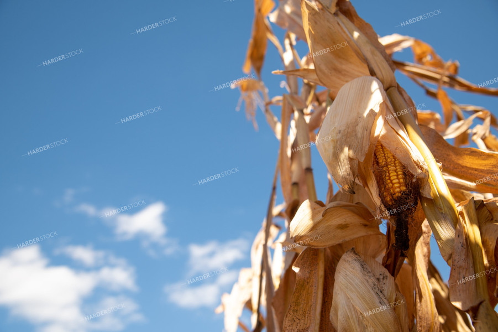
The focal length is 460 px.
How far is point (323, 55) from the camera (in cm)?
77.0
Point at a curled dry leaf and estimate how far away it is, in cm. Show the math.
Position in the image: (366, 130)
Endpoints: (351, 82), (379, 203)
Apparent size = √((379 - 351)² + (203 - 82)²) = 124 px
Actual size ≈ 17.0 cm
Depth = focal length · actual size / apparent size = 460 · 17.0 / 124 = 63.1 cm
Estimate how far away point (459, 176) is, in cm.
74.9
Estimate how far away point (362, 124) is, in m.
0.617
